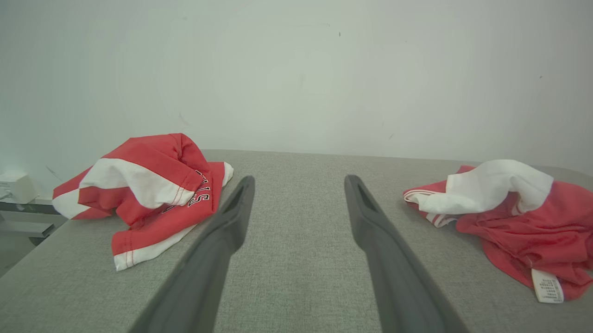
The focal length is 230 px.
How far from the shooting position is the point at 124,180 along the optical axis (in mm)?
247

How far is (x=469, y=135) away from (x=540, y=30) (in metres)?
0.300

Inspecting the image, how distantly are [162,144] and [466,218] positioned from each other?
1.264 feet

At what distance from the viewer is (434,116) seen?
0.615 m

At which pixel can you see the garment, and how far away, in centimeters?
(533,226), 22.6 centimeters

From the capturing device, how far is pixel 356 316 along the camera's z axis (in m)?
0.196

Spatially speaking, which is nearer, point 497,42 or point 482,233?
point 482,233

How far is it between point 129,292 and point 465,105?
2.622 ft

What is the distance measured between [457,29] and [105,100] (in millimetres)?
920

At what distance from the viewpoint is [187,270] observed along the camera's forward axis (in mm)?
64

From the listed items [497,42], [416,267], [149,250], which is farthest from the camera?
[497,42]

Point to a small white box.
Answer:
(16, 187)

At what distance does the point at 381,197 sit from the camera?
0.338m

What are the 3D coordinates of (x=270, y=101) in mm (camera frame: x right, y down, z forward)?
(-68, -196, 595)

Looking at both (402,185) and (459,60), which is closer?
(402,185)

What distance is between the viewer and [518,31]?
1.716 ft

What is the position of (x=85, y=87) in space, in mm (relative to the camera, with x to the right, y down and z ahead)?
(-556, -234, 567)

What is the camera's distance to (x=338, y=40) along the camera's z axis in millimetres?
535

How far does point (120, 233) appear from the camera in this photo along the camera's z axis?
0.753 feet
